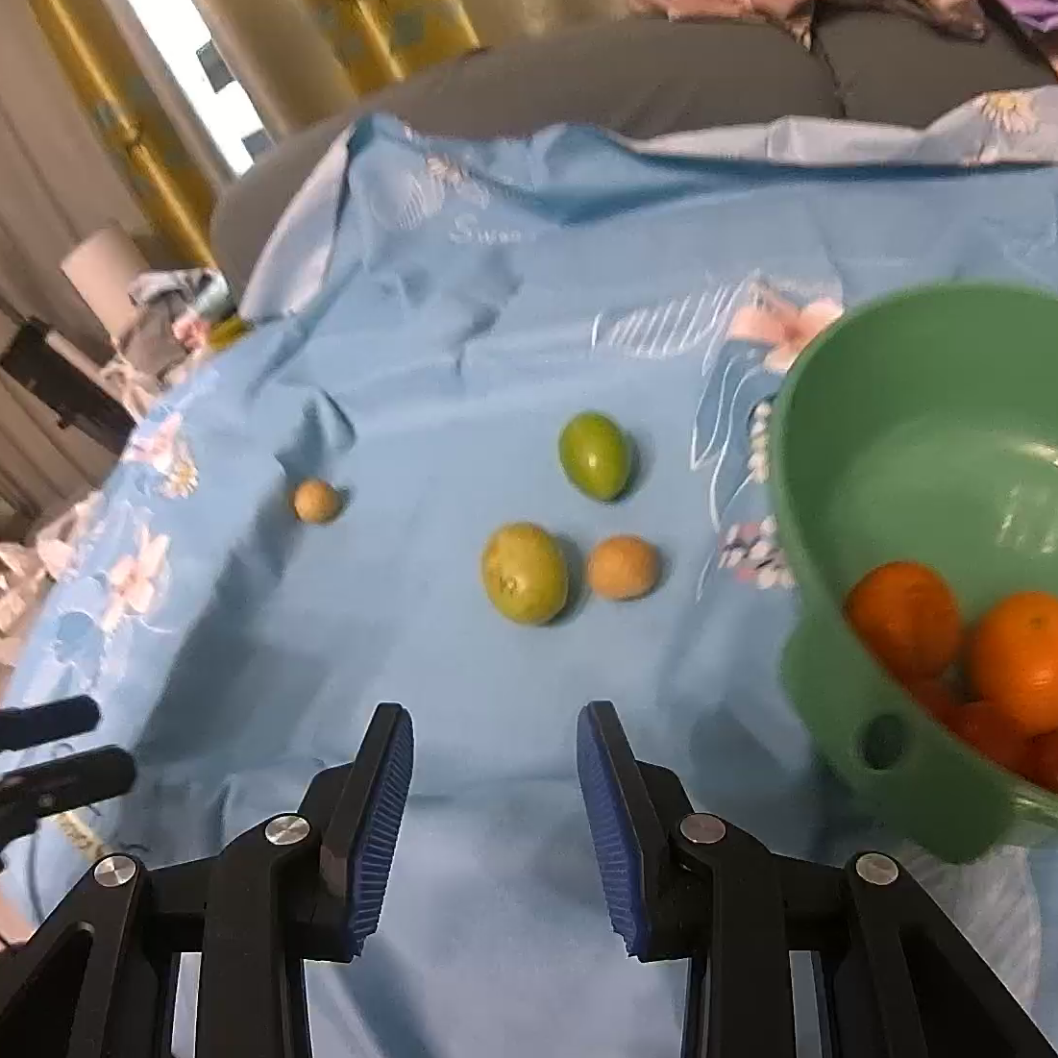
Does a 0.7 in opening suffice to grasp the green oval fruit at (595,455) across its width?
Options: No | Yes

No

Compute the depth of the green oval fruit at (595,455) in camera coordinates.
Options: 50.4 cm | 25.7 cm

25.7 cm

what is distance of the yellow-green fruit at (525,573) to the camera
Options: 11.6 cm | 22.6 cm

22.6 cm

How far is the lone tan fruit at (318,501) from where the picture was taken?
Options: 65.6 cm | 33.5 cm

33.5 cm

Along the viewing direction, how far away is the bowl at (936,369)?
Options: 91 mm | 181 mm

181 mm

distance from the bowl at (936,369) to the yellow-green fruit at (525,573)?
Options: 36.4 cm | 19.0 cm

19.0 cm

